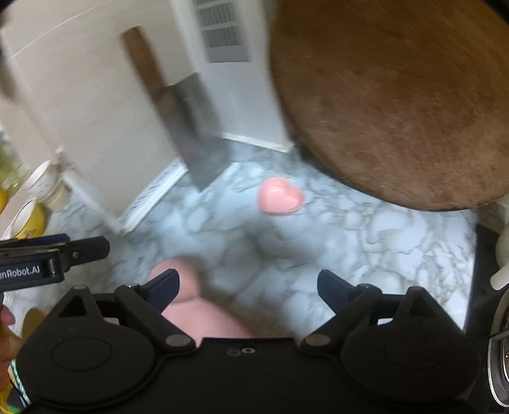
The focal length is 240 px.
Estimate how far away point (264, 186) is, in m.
0.385
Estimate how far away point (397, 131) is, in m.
0.235
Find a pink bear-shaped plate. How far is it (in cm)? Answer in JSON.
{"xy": [278, 199], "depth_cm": 37.0}
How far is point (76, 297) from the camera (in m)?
0.072
